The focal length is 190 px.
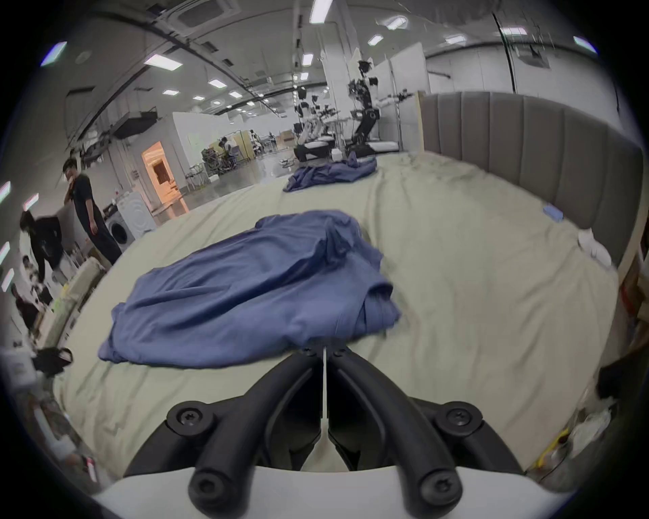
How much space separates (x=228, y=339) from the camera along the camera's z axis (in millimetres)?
212

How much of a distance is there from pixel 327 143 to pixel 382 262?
4.055 metres

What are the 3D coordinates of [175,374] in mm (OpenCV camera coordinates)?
(-207, 160, 182)

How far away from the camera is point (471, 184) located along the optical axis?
17.83 inches

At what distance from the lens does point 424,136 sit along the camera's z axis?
849 mm

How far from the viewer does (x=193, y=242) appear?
0.508 metres

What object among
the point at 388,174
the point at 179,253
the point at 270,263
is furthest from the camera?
the point at 388,174

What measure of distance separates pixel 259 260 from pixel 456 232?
369 millimetres

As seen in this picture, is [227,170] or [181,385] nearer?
[181,385]

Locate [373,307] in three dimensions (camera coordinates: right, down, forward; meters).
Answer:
(0.054, 0.052, 0.202)

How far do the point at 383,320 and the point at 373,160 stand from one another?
0.694 m

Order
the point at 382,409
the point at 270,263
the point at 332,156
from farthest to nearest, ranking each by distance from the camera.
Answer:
the point at 332,156 > the point at 270,263 > the point at 382,409

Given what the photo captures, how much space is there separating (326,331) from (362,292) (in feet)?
0.202

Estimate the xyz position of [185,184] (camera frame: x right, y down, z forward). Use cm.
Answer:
(-498.7, -271.5, 539.4)

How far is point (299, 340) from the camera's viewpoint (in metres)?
0.187

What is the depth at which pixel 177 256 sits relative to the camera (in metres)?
0.460

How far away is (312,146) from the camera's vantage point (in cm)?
345.1

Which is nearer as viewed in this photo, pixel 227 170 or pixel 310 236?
pixel 310 236

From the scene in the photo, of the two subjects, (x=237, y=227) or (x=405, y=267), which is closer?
(x=405, y=267)

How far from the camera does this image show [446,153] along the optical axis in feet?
2.429

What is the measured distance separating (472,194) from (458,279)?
350mm

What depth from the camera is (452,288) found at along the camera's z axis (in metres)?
0.215

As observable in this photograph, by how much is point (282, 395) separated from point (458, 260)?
0.296 metres
